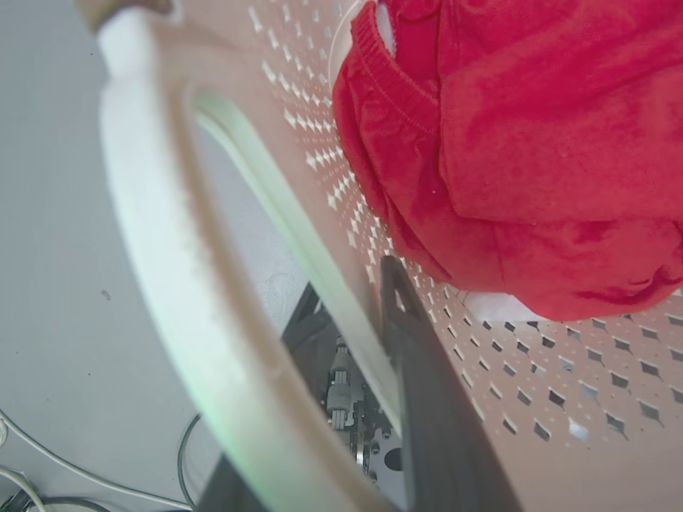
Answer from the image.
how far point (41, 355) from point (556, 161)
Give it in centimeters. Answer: About 62.1 cm apart.
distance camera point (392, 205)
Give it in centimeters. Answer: Its depth is about 20.8 cm.
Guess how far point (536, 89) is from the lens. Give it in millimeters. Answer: I'd say 160 mm.
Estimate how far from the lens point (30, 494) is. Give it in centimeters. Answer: Roughly 51.3 cm.
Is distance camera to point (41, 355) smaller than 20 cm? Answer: No.
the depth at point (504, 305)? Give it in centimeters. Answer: The camera is 20.7 cm from point (504, 305).
